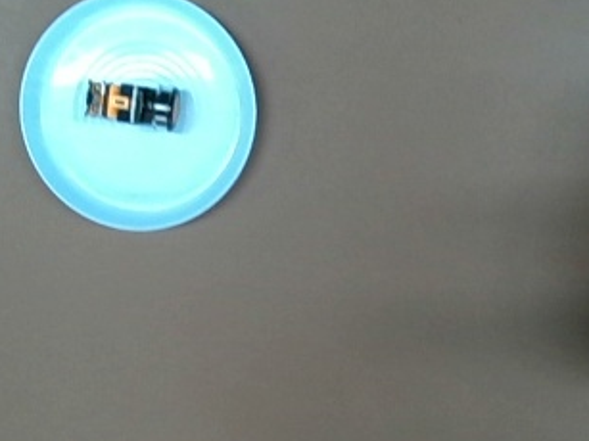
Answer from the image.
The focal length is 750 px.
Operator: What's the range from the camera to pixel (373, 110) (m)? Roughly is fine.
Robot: 0.59 m
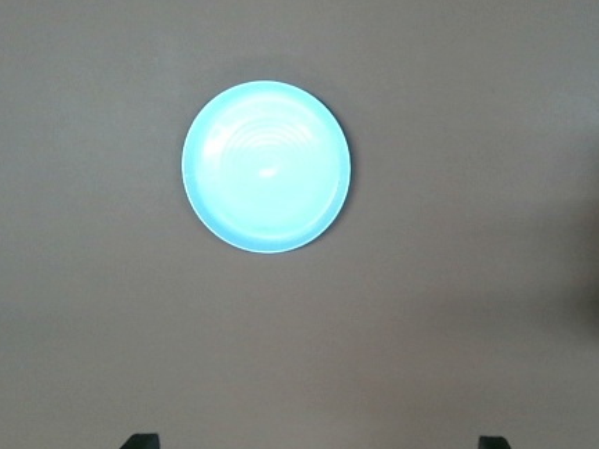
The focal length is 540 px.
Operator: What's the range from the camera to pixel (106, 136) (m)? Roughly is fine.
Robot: 0.63 m
